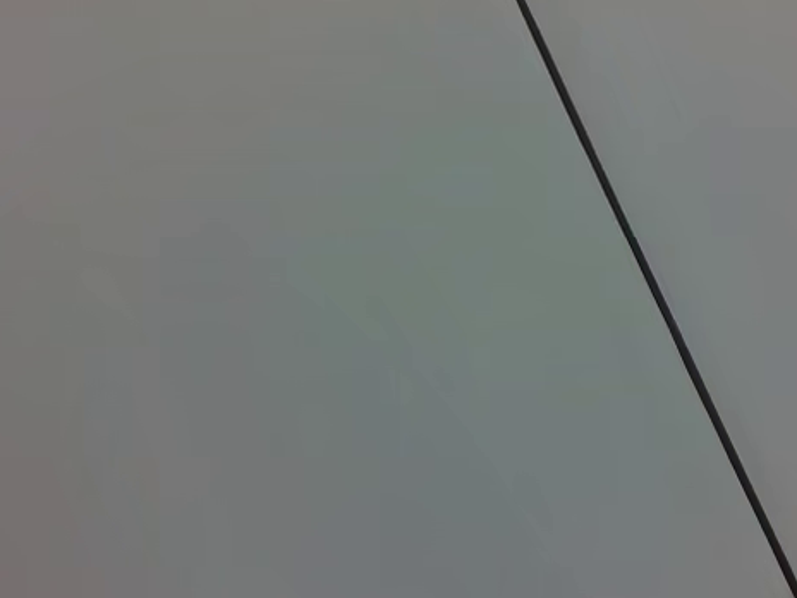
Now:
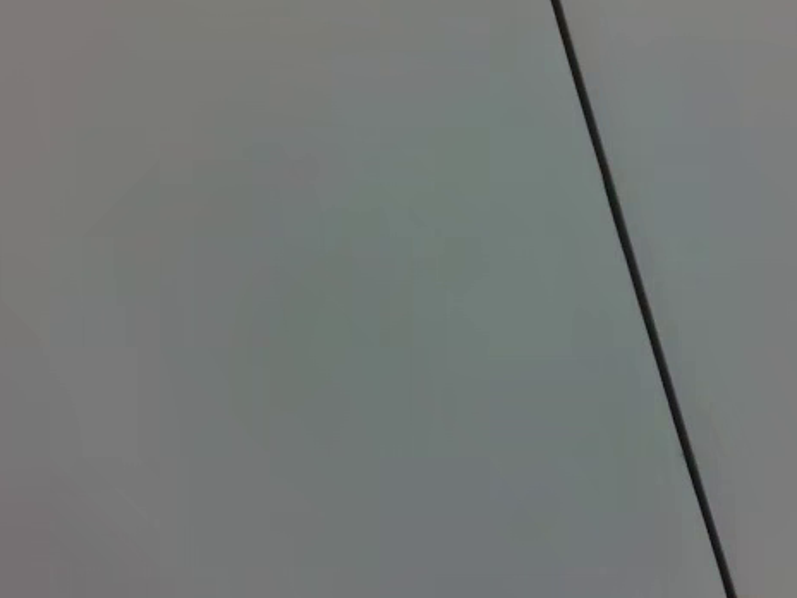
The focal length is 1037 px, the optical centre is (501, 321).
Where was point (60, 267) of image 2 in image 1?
[204, 490]
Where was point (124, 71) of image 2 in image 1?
[243, 310]
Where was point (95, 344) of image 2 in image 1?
[240, 556]
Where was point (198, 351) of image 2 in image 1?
[330, 551]
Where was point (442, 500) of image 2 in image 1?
out of view
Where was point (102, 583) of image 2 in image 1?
out of view
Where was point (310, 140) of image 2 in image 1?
[408, 347]
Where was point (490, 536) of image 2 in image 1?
out of view
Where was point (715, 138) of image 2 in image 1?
[779, 296]
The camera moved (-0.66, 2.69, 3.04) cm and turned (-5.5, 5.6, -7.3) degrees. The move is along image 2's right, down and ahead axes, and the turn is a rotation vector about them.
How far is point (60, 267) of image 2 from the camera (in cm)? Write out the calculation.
In image 1: (204, 490)
Lens distortion: small
With the camera's turn undone = (204, 490) rotated by (5.5, -5.6, 7.3) degrees = (81, 347)
Disparity in y = 347 - 267 = 80 px
Pixels from centre = 347 - 321 = 26 px
Depth = (focal length · move down - pixels from centre · move ahead) / disparity = (1037 · 2.69 - 26 · 3.04) / 80 = (2789.53 - 79.04) / 80 = 2710.49 / 80 = 33.9 cm
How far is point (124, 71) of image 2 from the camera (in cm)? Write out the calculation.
In image 1: (243, 310)
Lens distortion: small
With the camera's turn undone = (243, 310) rotated by (5.5, -5.6, 7.3) degrees = (140, 168)
Disparity in y = 168 - 71 = 97 px
Pixels from centre = 168 - 321 = -153 px
Depth = (focal length · move down - pixels from centre · move ahead) / disparity = (1037 · 2.69 - (-153) · 3.04) / 97 = (2789.53 - (-465.12)) / 97 = 3254.65 / 97 = 33.6 cm
